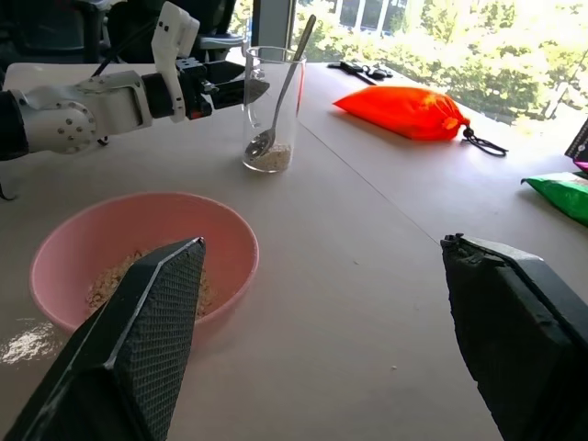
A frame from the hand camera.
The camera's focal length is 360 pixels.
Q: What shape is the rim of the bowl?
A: The rim of the bowl is round.
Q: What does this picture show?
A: A robot gripper's two black fingers reach over a pale table with a pink bowl of flakes, a glass holding a spoon, another robot arm and a bright orange pouch, near a sunny window.
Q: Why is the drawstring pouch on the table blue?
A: The pouch isn't blue; it is bright orange-red.
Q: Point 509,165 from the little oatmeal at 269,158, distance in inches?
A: 14.7
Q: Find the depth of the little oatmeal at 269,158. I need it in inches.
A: 17.0
